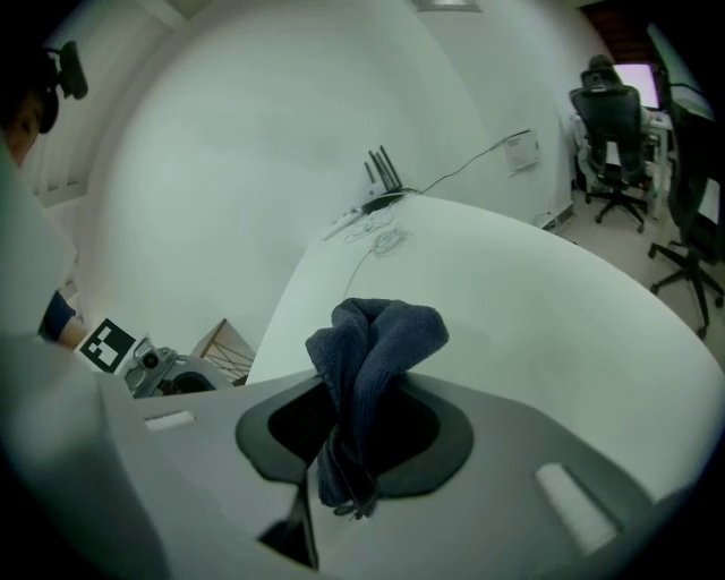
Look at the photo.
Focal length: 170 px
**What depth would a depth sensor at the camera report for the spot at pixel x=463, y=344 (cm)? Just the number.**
15.0

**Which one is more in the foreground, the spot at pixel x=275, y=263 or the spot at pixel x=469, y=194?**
spot at pixel x=469, y=194

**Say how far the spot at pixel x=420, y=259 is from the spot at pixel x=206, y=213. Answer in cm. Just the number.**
120.0

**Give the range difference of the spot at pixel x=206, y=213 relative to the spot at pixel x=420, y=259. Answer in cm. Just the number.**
49.2

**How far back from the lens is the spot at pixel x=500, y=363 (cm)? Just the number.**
11.7

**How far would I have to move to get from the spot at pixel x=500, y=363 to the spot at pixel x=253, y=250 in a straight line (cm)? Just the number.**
116.6

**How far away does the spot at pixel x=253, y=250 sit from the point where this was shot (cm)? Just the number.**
94.6

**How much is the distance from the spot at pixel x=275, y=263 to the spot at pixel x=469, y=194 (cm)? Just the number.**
116.3

